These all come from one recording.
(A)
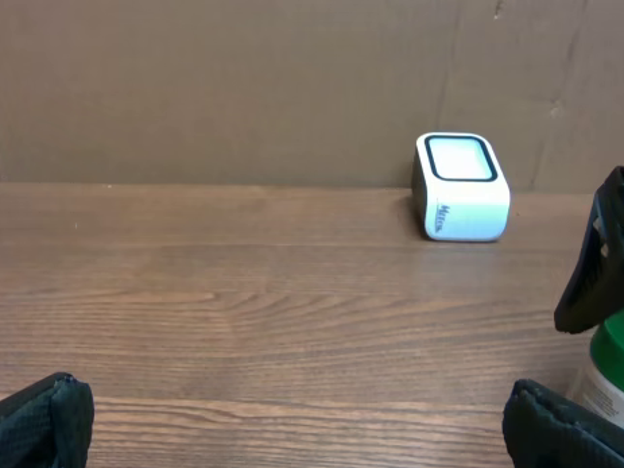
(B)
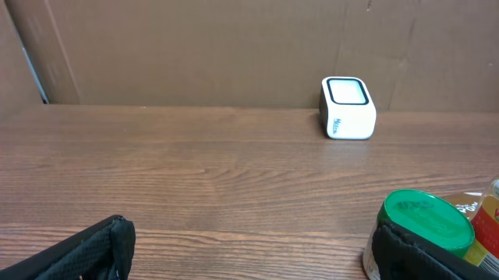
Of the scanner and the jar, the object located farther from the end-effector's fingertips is the scanner.
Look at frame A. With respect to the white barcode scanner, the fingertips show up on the left side of the frame.
